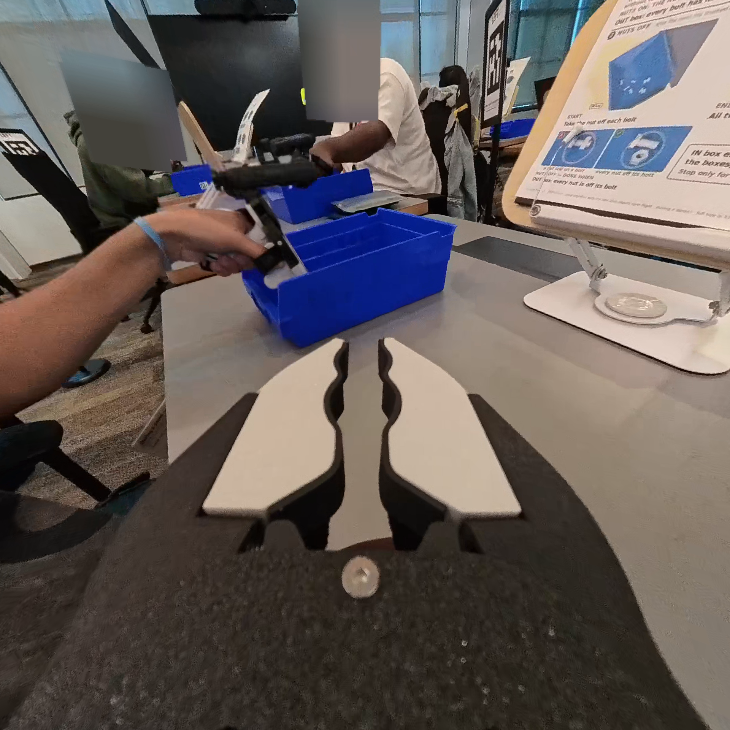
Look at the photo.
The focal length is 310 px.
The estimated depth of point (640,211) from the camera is 28.7 centimetres.
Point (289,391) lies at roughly 9.5 centimetres from the camera.
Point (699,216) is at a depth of 25.7 centimetres.
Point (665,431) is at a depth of 26.2 centimetres.
